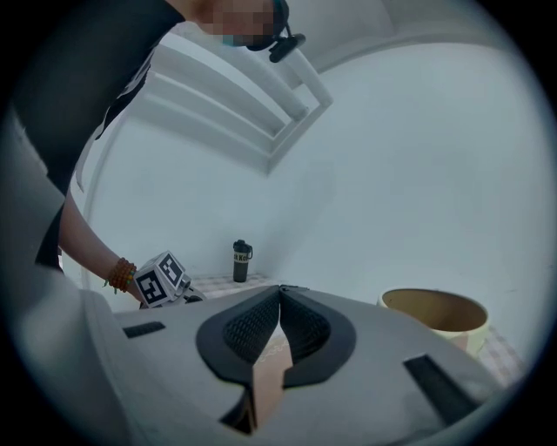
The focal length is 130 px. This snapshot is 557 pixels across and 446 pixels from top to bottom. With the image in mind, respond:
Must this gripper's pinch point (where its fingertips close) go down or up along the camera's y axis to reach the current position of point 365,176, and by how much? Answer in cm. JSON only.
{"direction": "up", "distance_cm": 23.3}

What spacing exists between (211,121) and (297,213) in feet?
2.557

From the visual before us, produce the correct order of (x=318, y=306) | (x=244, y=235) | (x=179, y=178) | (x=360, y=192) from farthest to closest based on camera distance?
1. (x=244, y=235)
2. (x=179, y=178)
3. (x=360, y=192)
4. (x=318, y=306)

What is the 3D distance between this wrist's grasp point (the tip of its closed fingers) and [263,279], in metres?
0.659

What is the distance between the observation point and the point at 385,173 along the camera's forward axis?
16.54 inches

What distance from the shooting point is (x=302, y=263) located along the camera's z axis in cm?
61.4

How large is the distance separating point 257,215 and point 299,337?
2.721 ft

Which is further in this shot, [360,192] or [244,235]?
[244,235]

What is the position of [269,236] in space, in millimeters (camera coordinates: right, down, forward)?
(-70, 105, 806)

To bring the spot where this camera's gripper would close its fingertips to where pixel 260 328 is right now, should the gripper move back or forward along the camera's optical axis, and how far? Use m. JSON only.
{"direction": "back", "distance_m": 0.032}

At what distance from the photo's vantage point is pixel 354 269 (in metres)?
0.449

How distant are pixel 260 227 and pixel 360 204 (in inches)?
24.75

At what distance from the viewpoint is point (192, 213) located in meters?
0.604

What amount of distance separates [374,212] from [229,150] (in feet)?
2.797

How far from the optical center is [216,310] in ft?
0.203

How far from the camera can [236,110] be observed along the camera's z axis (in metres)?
0.757

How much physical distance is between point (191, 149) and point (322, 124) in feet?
2.535

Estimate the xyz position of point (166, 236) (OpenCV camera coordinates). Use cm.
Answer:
(-54.9, 8.1, 51.2)

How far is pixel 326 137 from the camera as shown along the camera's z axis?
63.9 centimetres

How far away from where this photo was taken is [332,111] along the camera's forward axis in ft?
2.087

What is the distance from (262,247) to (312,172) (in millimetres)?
543

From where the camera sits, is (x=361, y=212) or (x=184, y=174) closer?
(x=361, y=212)

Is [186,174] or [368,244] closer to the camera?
[368,244]

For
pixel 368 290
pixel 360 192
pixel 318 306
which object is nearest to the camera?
pixel 318 306

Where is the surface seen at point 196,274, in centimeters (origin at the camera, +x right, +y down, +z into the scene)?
(-44.4, 29.1, 59.1)

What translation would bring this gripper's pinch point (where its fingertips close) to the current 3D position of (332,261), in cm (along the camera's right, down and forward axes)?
(22.6, 12.4, 40.8)

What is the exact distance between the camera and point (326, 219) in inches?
22.45
